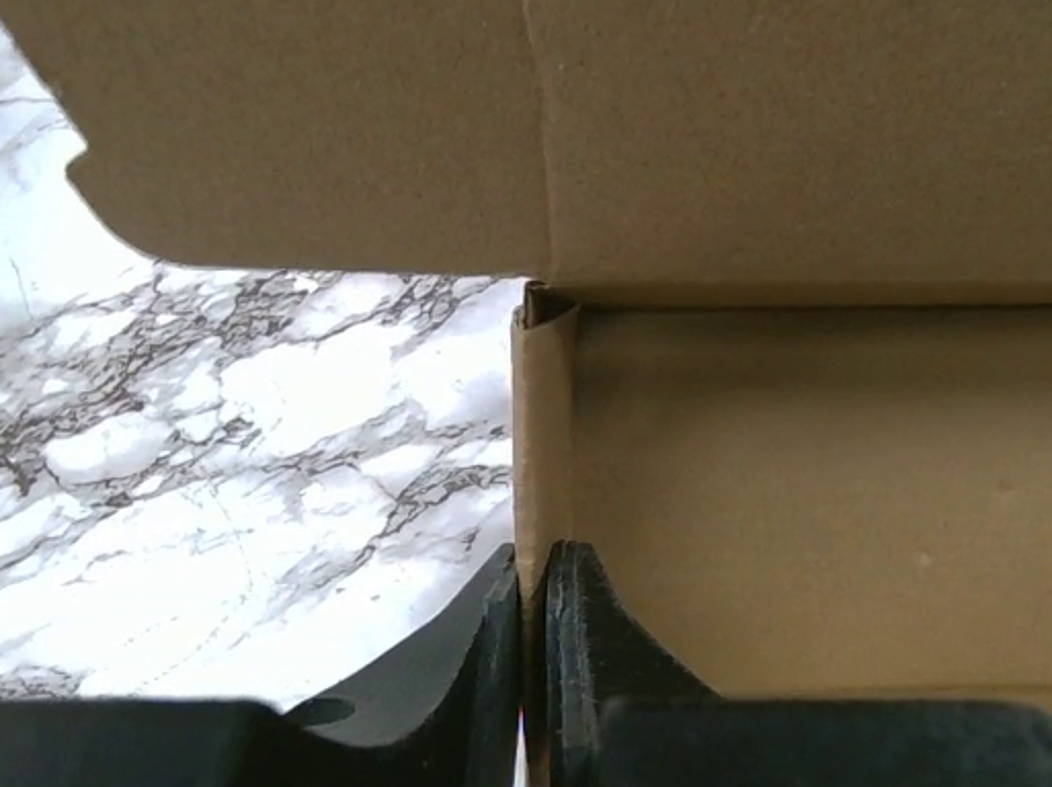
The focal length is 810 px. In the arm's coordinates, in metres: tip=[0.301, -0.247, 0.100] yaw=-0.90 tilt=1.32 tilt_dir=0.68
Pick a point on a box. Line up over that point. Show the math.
Box: at (870, 349)
Spot straight below the gripper: (540, 561)
Offset right in the picture: about 0.073 m
Offset up in the picture: about 0.053 m
Picture right, in the arm's axes = (cos(yaw), sin(yaw)) = (cos(-0.90), sin(-0.90)) = (0.622, -0.783)
Picture up, in the arm's axes = (-sin(yaw), cos(yaw)) = (0.783, 0.622)
Move = offset right * picture right + offset up * picture up = 0.073 * (0.622, -0.783) + 0.053 * (0.783, 0.622) = (0.087, -0.024) m
Goal = tip + move = (0.301, -0.247) + (0.087, -0.024) = (0.388, -0.271) m
Distance to move = sqrt(0.087^2 + (-0.024)^2) = 0.090 m
Already lined up (within 0.02 m)? 0.090 >= 0.02, so no
